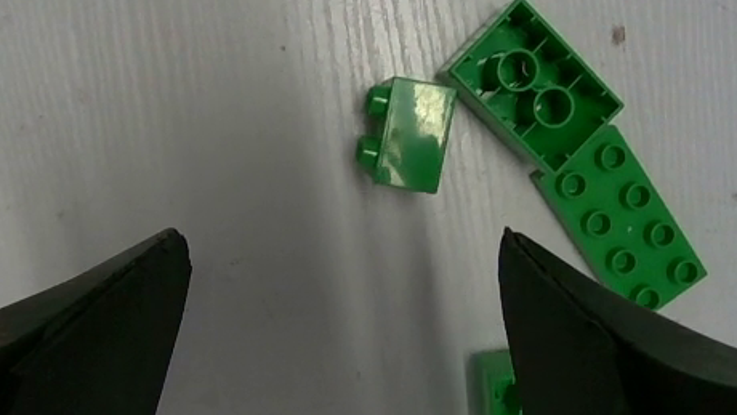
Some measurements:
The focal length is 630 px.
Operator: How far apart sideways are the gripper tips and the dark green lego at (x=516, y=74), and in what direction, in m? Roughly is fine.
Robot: That's 0.05m right.
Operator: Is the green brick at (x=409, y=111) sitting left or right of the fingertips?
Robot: Right, as far as I can tell.
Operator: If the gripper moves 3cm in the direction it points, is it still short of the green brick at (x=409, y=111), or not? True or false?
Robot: true
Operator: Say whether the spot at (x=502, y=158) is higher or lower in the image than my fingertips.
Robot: The spot at (x=502, y=158) is higher in the image.
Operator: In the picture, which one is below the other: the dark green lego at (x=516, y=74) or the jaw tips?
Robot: The jaw tips appear below the dark green lego at (x=516, y=74) in the picture.
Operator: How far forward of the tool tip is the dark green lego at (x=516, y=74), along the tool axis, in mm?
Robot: Around 71mm forward.
